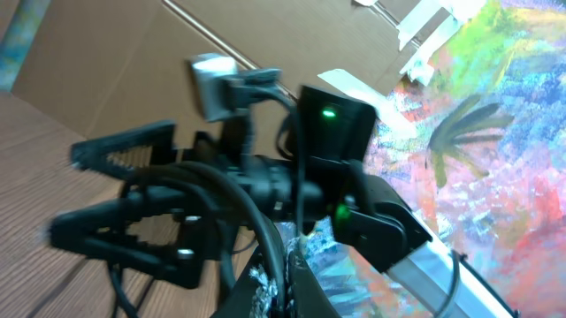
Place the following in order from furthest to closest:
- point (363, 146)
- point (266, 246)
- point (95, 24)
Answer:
point (95, 24)
point (363, 146)
point (266, 246)

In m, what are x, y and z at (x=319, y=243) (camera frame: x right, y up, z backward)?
(0.118, -0.278, -0.950)

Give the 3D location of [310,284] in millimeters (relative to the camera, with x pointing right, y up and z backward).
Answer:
(6, -30, -68)

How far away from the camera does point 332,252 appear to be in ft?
3.16

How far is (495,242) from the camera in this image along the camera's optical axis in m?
0.96

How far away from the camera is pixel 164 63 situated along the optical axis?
0.73 metres

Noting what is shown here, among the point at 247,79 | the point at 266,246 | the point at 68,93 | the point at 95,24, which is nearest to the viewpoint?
the point at 266,246

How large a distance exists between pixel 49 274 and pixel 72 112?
47.9 cm

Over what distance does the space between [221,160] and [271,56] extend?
590 mm

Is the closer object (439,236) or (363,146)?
(363,146)

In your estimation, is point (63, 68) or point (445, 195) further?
point (445, 195)

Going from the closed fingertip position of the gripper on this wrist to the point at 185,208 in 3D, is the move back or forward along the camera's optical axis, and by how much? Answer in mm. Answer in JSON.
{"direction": "forward", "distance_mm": 56}

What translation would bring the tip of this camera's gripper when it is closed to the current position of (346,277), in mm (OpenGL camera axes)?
(219, -381, -906)

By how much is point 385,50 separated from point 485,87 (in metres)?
0.31

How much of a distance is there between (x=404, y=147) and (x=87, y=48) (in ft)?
2.94

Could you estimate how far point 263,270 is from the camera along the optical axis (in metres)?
0.07

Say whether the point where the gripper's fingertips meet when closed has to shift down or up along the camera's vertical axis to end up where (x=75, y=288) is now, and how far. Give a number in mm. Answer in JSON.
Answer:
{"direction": "down", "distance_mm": 182}

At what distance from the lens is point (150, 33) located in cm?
70.8

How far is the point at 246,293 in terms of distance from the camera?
0.207ft

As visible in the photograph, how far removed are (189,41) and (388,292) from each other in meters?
1.04

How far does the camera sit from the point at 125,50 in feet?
2.37

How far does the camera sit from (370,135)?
0.24 metres

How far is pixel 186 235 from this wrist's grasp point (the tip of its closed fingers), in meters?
0.08

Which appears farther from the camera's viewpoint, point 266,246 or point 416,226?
point 416,226

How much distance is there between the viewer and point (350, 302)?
1040 millimetres

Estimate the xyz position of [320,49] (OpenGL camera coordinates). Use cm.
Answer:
(9.4, 28.3, -73.4)

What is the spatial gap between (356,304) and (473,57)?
0.88m
